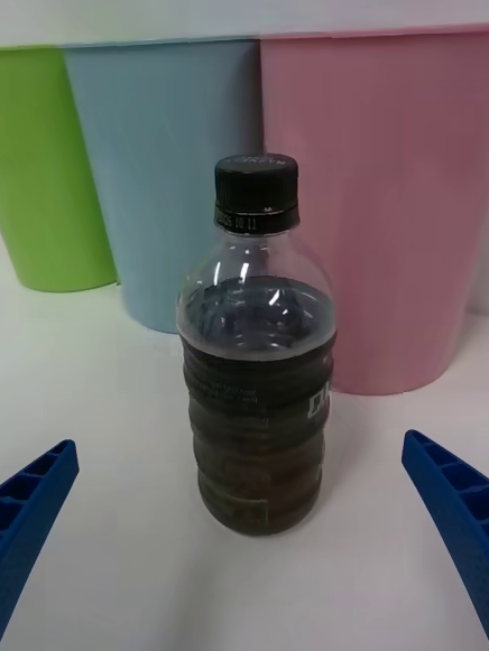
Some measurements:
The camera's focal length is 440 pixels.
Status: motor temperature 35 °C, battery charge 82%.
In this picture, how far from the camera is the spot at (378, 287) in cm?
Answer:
27.1
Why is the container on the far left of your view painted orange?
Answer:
The container on the far left is green, not orange.
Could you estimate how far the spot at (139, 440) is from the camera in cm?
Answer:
28.9
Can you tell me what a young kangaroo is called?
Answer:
A young kangaroo is called a joey.
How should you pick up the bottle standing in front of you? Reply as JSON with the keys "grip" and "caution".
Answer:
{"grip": "close gently around the middle of the body", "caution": "keep it upright and avoid squeezing hard, as the plastic may flex"}
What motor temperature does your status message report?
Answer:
My status message reports a motor temperature of 35 °C.
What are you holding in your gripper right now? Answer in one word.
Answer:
Nothing
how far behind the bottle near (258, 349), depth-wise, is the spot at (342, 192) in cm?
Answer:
8.1
